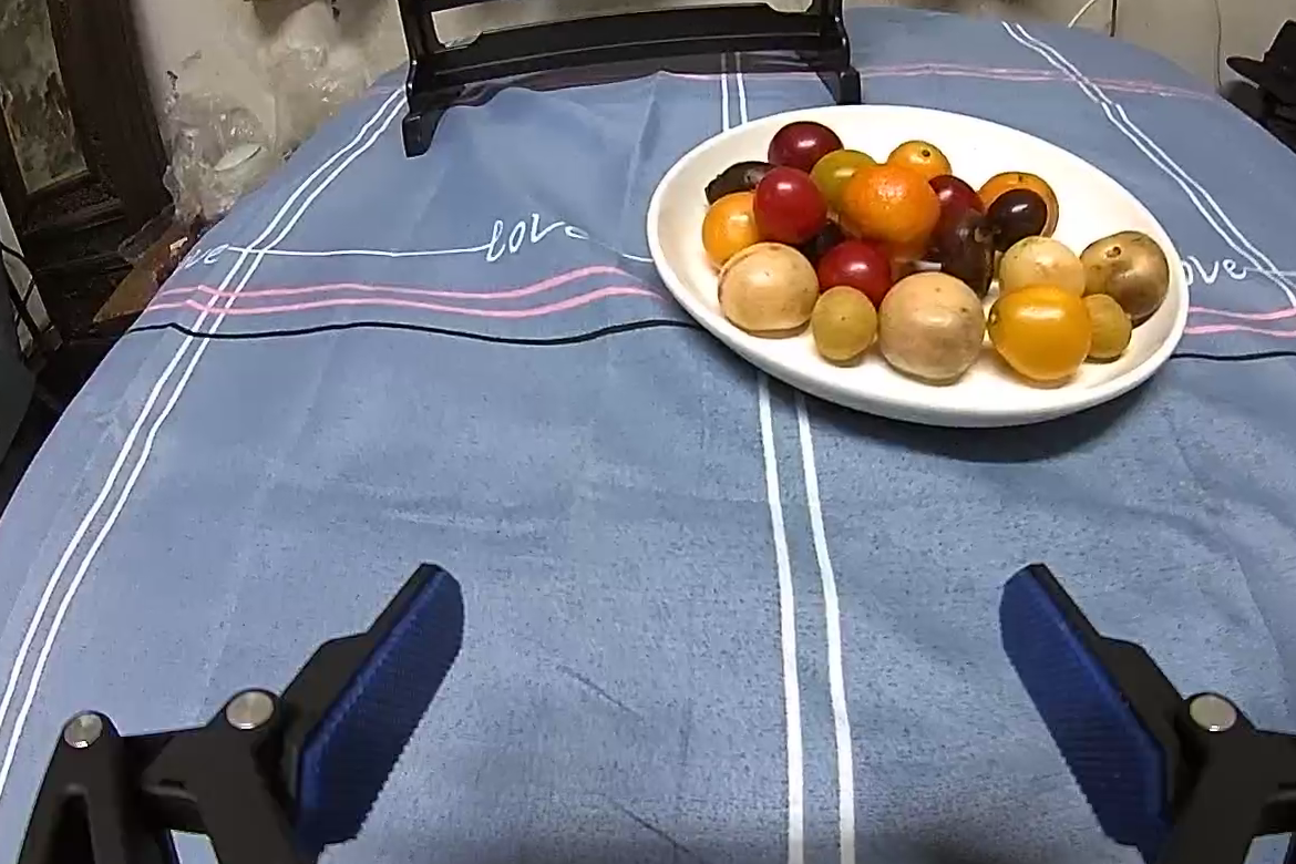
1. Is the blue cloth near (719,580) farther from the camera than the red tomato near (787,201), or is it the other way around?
red tomato
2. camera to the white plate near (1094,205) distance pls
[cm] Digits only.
32.7
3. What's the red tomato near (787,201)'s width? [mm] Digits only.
30
